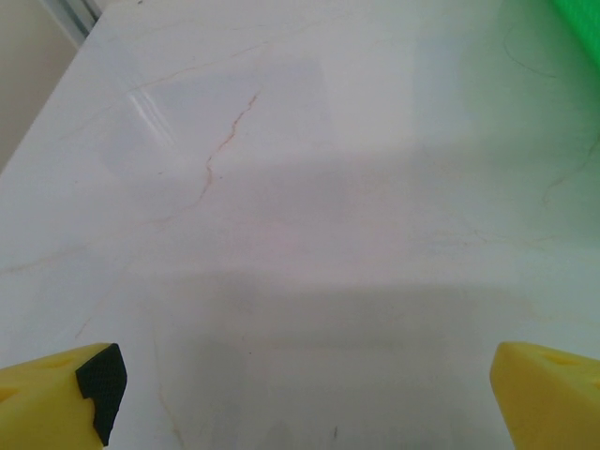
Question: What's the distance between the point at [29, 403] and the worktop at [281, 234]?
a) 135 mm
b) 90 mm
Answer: a) 135 mm

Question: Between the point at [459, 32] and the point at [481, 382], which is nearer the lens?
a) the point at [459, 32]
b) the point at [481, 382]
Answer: b) the point at [481, 382]

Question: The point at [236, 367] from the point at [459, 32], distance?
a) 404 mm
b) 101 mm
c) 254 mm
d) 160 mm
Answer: c) 254 mm

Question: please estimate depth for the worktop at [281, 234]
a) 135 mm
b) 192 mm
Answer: b) 192 mm

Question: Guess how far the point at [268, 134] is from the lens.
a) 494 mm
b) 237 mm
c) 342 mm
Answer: b) 237 mm

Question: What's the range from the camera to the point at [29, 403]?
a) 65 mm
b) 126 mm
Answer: a) 65 mm

